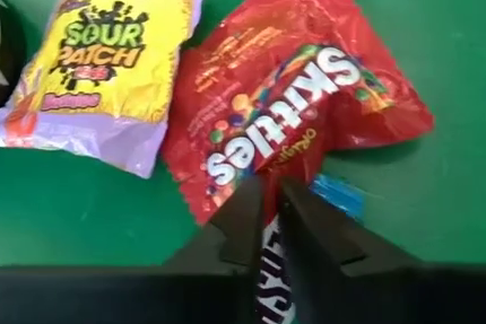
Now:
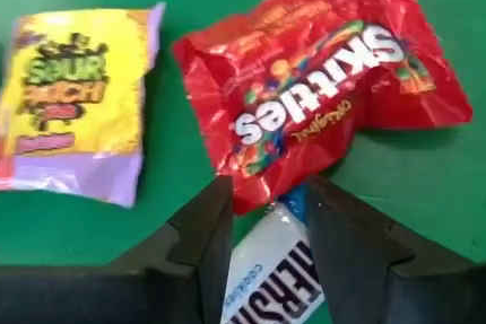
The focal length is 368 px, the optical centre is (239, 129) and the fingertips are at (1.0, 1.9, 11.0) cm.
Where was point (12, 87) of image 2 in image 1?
[49, 48]
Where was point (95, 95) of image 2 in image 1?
[129, 60]
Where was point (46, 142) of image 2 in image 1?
[73, 101]
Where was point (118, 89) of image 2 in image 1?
[152, 57]
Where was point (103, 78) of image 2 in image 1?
[139, 45]
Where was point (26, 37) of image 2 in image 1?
[70, 3]
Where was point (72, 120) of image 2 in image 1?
[102, 81]
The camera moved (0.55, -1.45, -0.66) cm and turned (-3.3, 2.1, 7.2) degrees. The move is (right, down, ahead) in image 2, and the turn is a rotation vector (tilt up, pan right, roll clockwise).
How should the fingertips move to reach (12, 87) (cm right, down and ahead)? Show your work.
Same point in image 1: (49, 48)
Lens distortion: small
With the camera's turn undone = (49, 48) rotated by (3.3, -2.1, -7.2) degrees = (19, 50)
Shift in y = 50 − 87 = -37 px
Pixels from centre = 50 − 129 = -79 px
Depth = (focal length × move down − pixels from centre × move ahead) ÷ shift = (368 × (-1.45) − (-79) × (-0.66)) ÷ (-37) = (-533.6 − 52.14) ÷ (-37) = -585.74 ÷ (-37) = 15.8 cm
Right of the camera ≈ -9.9 cm
Down from the camera ≈ -1.8 cm
Offset = (right, down, depth) − fingertips = (-9.9, -1.8, 15.8) − (1.0, 1.9, 11.0) = (-10.9, -3.7, 4.8) cm
Would the fingertips close on that exact spot? no
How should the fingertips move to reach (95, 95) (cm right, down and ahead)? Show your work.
Same point in image 1: (129, 60)
Lens distortion: small
With the camera's turn undone = (129, 60) rotated by (3.3, -2.1, -7.2) degrees = (103, 52)
Shift in y = 52 − 95 = -43 px
Pixels from centre = 52 − 129 = -77 px
Depth = (focal length × move down − pixels from centre × move ahead) ÷ shift = (368 × (-1.45) − (-77) × (-0.66)) ÷ (-43) = (-533.6 − 50.82) ÷ (-43) = -584.42 ÷ (-43) = 13.6 cm
Right of the camera = (x − centre x) × depth ÷ focal length = (95 − 239) × 13.6 ÷ 368 = -5.3 cm
Down from the camera = (y − centre y) × depth ÷ focal length = (95 − 129) × 13.6 ÷ 368 = -1.3 cm
Offset = (right, down, depth) − fingertips = (-5.3, -1.3, 13.6) − (1.0, 1.9, 11.0) = (-6.3, -3.2, 2.6) cm
Would the fingertips close on that exact spot? no
